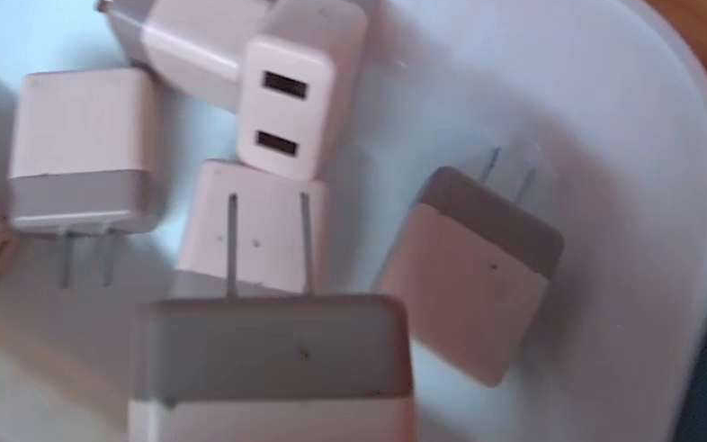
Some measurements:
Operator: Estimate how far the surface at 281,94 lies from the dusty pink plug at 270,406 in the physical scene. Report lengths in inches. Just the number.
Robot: 3.6
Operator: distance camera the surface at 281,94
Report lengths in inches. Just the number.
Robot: 6.1
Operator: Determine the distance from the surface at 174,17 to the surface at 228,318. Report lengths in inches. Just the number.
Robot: 4.3
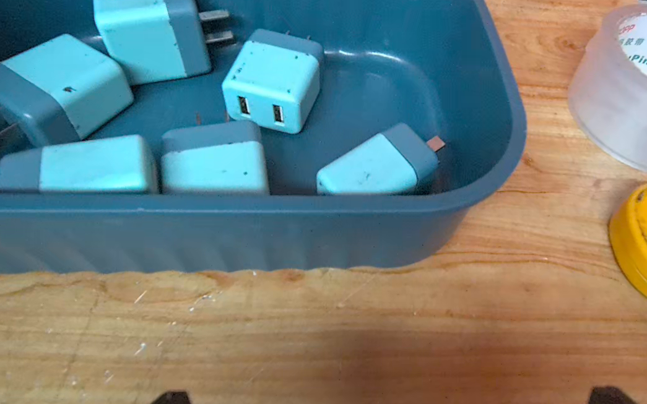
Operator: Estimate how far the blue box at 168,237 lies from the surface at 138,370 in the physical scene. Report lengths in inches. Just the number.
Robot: 2.0
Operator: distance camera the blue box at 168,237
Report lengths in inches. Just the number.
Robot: 6.1
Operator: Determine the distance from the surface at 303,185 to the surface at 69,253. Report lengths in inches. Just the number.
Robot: 3.7
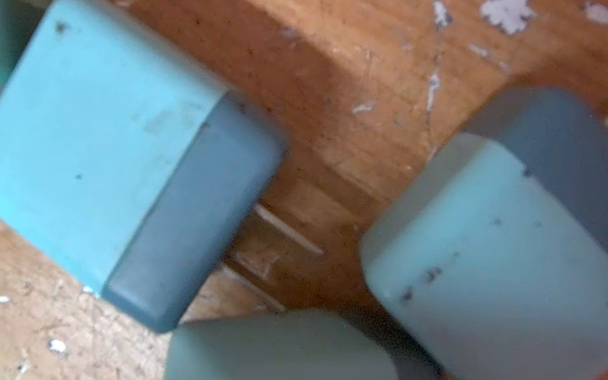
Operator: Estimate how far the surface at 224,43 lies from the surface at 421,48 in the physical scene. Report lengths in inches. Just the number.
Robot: 1.7
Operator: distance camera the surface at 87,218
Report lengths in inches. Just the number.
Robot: 3.0
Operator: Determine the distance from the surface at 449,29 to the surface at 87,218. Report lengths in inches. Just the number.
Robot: 3.1
